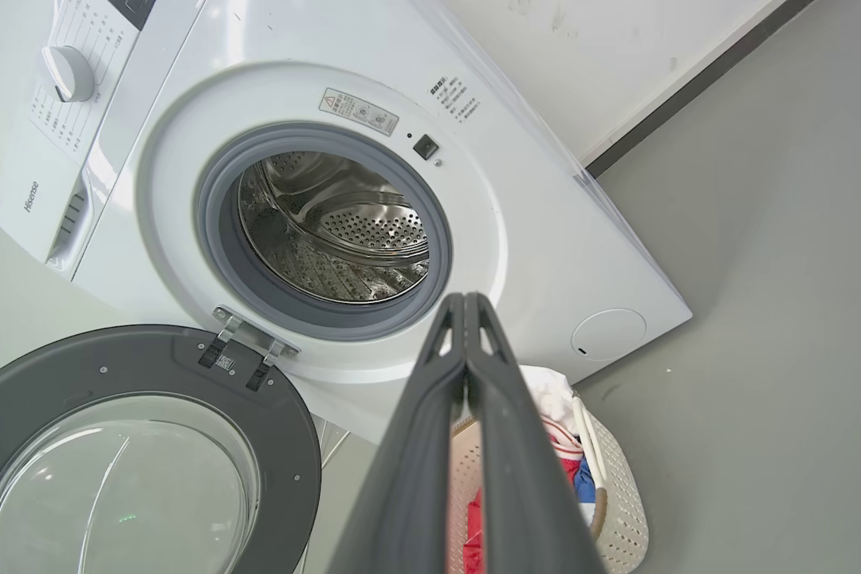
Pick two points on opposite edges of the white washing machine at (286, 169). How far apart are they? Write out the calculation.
Physical size ≈ 83.3 cm
Endpoints: (38, 58), (657, 336)
Size in the image = sqrt((657 - 38)^2 + (336 - 58)^2) = 679 px
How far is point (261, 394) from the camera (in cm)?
59.3
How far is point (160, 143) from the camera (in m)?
0.44
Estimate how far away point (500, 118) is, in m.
0.41
